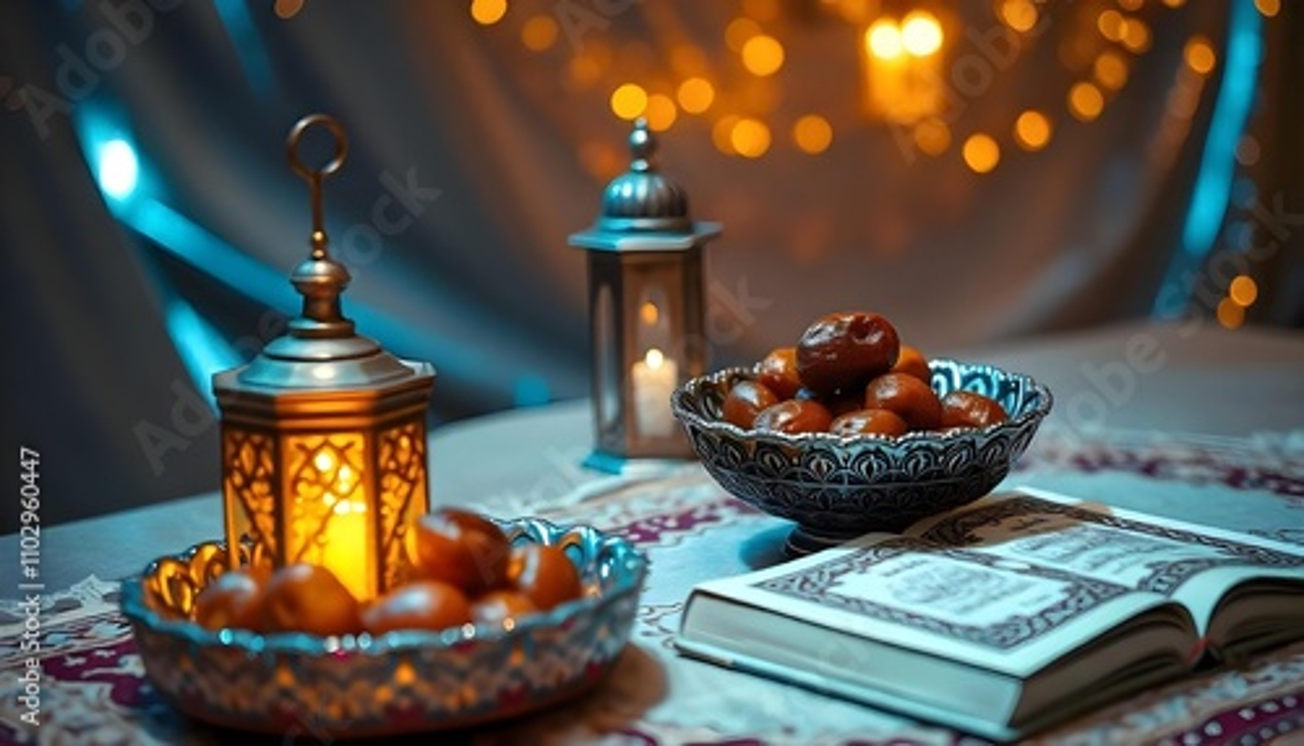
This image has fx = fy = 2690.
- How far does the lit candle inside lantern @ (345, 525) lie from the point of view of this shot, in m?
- around 1.091 m
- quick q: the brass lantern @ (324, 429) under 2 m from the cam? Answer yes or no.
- yes
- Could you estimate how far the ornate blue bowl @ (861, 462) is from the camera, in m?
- around 1.213 m
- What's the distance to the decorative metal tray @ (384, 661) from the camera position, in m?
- around 0.997 m
